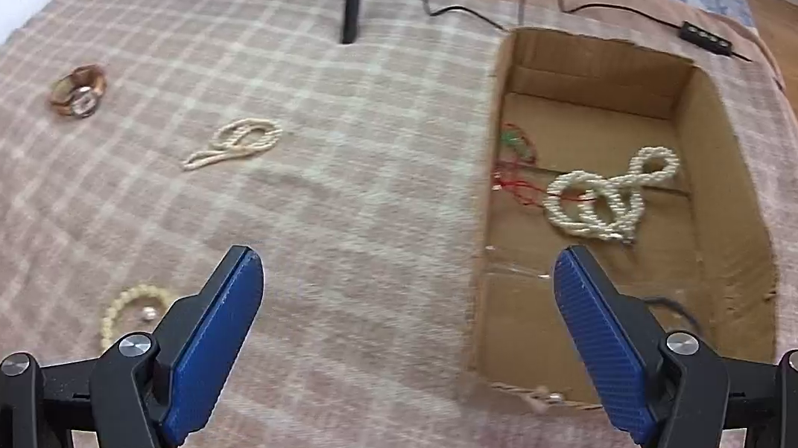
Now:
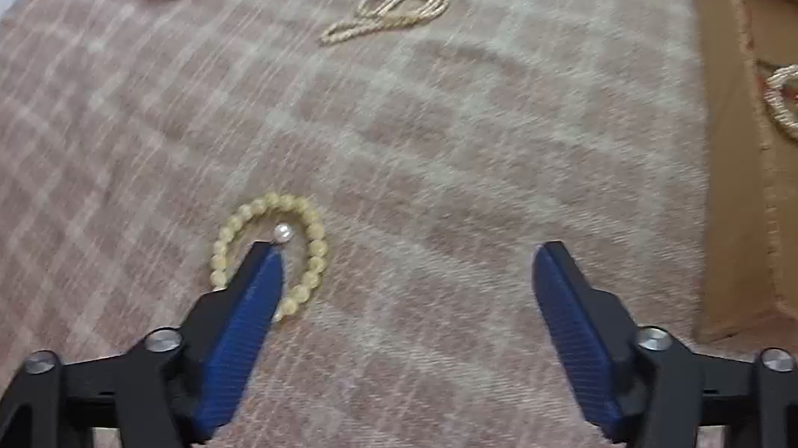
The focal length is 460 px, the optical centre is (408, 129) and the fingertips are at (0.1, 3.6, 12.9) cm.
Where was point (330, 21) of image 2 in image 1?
[191, 151]
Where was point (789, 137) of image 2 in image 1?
[566, 234]
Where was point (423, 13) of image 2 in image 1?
[259, 145]
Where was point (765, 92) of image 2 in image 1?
[542, 198]
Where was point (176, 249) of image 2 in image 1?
[77, 322]
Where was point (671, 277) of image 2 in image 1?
[435, 353]
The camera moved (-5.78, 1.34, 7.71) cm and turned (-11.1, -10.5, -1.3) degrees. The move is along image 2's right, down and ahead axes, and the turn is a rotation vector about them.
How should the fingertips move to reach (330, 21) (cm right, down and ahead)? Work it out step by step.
Match in image 1: (191, 151)
Lens distortion: too large to triangulate
Depth by eye ≈ 27.7 cm
Right of the camera ≈ -4.8 cm
Down from the camera ≈ -6.7 cm
Offset = (right, down, depth) - fingertips = (-4.8, -6.7, 27.7) - (0.1, 3.6, 12.9) = (-4.9, -10.3, 14.8) cm
Is that point where the fingertips would close? no
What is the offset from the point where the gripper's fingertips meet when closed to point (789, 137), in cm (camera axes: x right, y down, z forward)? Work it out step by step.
Match in image 1: (566, 234)
Lens distortion: too large to triangulate
Depth by eye ≈ 18.6 cm
Right of the camera ≈ 20.8 cm
Down from the camera ≈ 0.4 cm
Offset = (right, down, depth) - fingertips = (20.8, 0.4, 18.6) - (0.1, 3.6, 12.9) = (20.7, -3.2, 5.7) cm
Is that point where the fingertips would close? no
